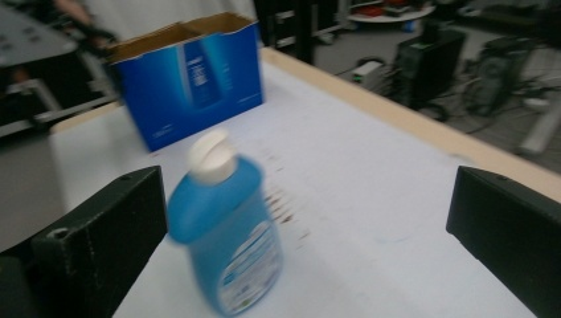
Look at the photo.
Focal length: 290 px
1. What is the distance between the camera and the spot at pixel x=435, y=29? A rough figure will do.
around 155 centimeters
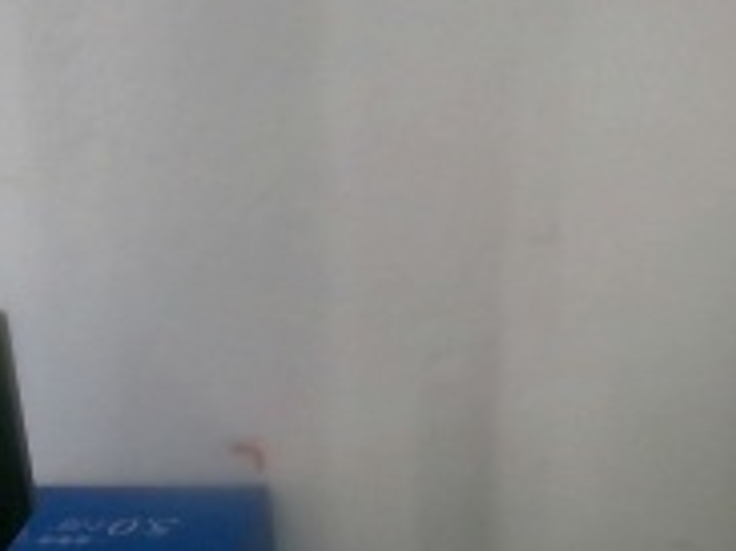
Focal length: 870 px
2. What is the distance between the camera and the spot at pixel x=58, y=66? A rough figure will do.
around 23 centimeters
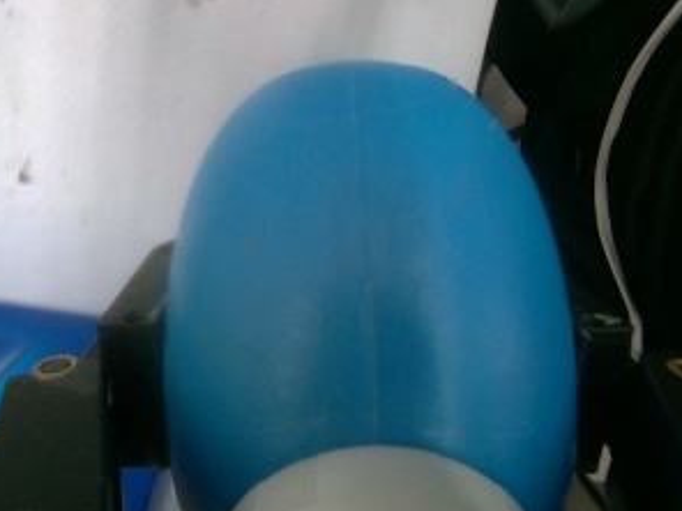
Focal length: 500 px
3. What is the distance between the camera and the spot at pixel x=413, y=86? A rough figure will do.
around 8 centimeters
